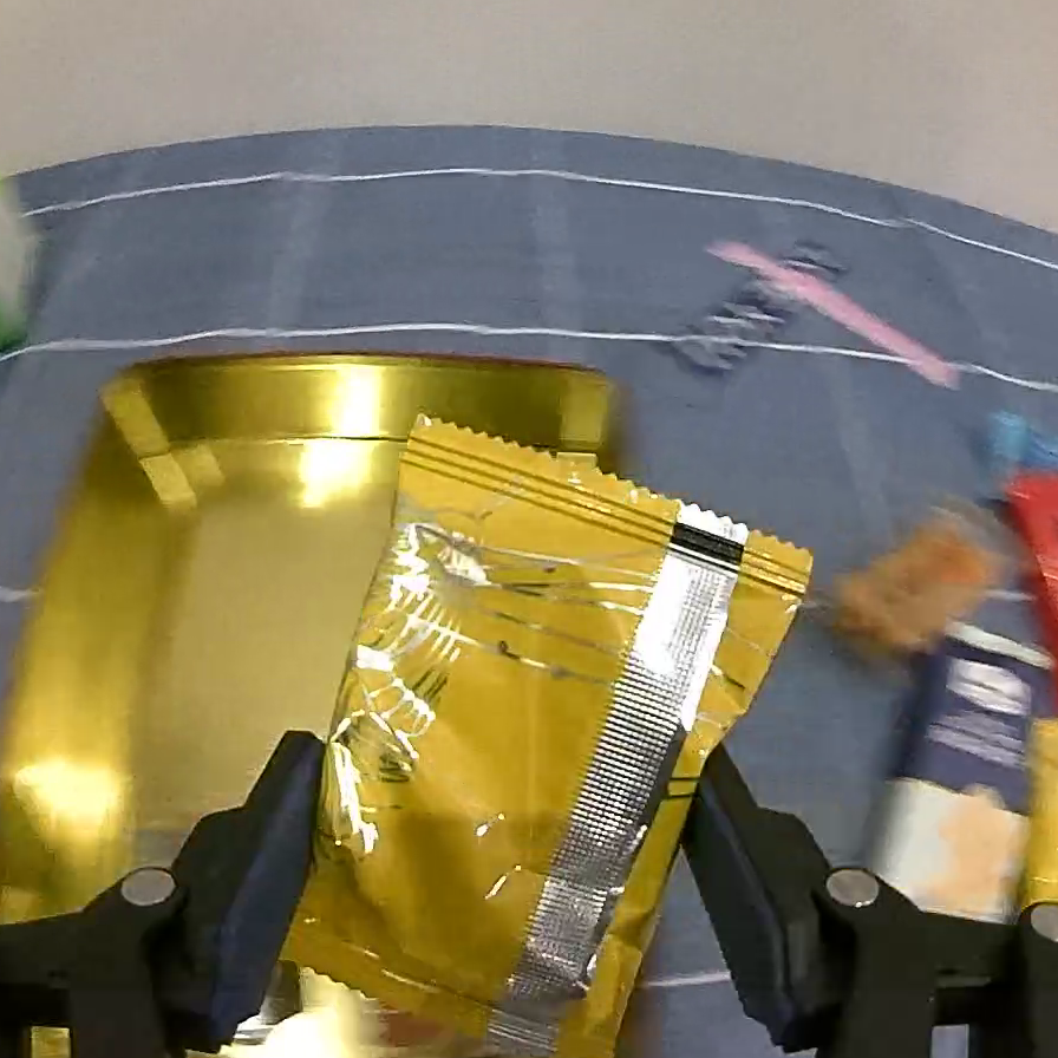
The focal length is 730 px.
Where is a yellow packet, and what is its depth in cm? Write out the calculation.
Pixel: (567, 632)
Endpoints: (343, 680), (686, 812)
Size in pixels = sqrt((686 - 343)**2 + (812 - 680)**2) = 368 px
Actual size ~ 5.7 cm
Distance = focal length * actual size / size in pixels = 730 * 5.7 / 368 = 11.3 cm
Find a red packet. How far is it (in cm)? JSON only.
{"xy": [1052, 504], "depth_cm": 24.4}
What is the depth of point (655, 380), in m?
0.288
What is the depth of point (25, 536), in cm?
24.0
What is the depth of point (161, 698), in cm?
21.7
